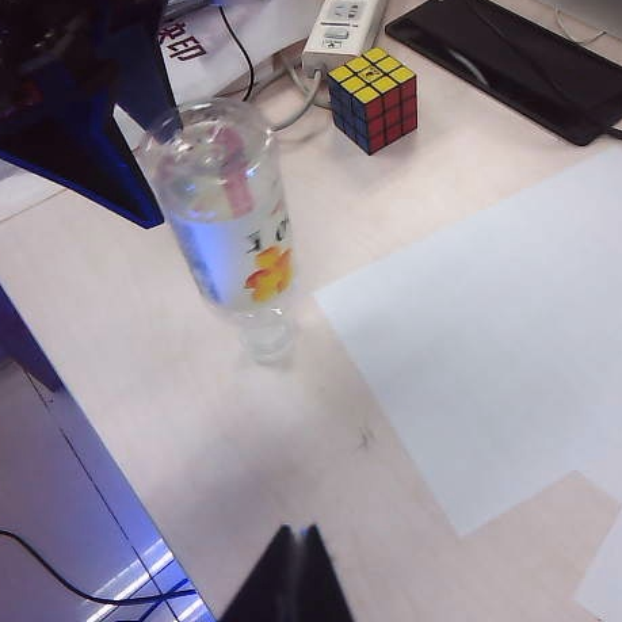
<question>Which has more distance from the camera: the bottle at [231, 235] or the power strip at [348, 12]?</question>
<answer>The power strip is the more distant one.</answer>
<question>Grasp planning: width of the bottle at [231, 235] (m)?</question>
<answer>Just about 0.061 m.</answer>
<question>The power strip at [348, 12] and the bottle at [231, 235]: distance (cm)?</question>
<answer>Around 40.6 cm, point to point.</answer>
